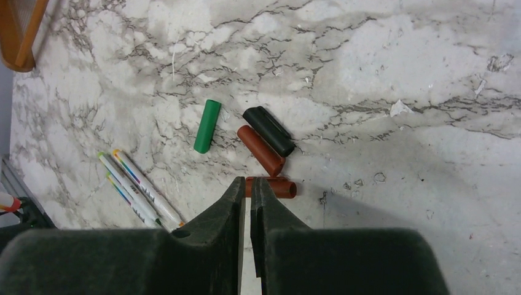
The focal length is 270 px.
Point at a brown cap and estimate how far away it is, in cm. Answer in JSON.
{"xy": [270, 160], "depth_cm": 17.3}
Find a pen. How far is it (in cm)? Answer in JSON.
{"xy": [138, 177], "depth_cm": 26.7}
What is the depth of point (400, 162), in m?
0.138
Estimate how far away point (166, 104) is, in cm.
25.1
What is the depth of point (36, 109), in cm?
47.4
